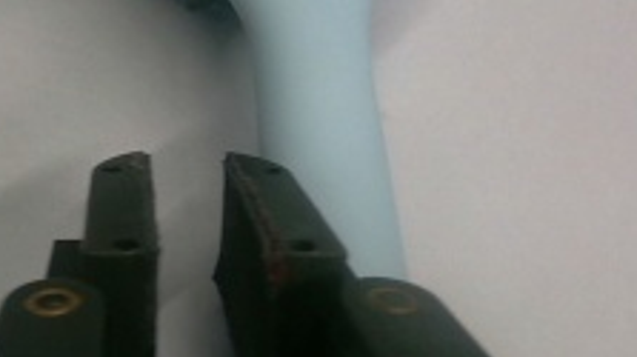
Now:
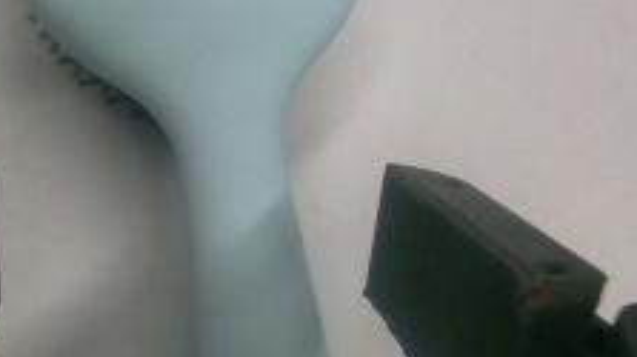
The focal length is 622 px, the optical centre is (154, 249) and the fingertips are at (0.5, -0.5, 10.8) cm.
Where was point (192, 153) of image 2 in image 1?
[274, 53]
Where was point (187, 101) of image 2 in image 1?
out of view
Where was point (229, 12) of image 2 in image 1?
out of view
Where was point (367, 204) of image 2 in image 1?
[432, 111]
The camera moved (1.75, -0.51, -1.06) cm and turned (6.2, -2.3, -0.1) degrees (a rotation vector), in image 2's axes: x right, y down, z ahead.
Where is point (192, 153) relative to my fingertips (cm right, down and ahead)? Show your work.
Same point in image 1: (274, 53)
Lens distortion: small
Without the rotation = (274, 53) rotated by (-6.2, 2.3, 0.1) degrees = (297, 124)
Parallax in x = 297 - 192 = 105 px
Pixels from centre = 297 - 154 = 143 px
Depth = (focal length * move right - pixels from centre * move ahead) / parallax = (622 * 1.75 - 143 * (-1.06)) / 105 = (1088.5 - (-151.58)) / 105 = 1240.08 / 105 = 11.8 cm
Right of the camera = (x - centre x) * depth / focal length = (192 - 154) * 11.8 / 622 = 0.7 cm
Down from the camera = (y - centre y) * depth / focal length = (153 - 249) * 11.8 / 622 = -1.8 cm
Offset = (right, down, depth) - fingertips = (0.7, -1.8, 11.8) - (0.5, -0.5, 10.8) = (0.2, -1.3, 1.0) cm
If I closed now, would that point be between the fingertips? maybe
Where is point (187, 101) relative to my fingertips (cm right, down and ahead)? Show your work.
Same point in image 1: out of view, so can't triangulate
Estimated depth: about 11.6 cm
Right of the camera = (x - centre x) * depth / focal length = (187 - 154) * 11.6 / 622 = 0.6 cm
Down from the camera = (y - centre y) * depth / focal length = (101 - 249) * 11.6 / 622 = -2.8 cm
Offset = (right, down, depth) - fingertips = (0.6, -2.8, 11.6) - (0.5, -0.5, 10.8) = (0.1, -2.3, 0.8) cm
If I closed now, would that point be between the fingertips? no
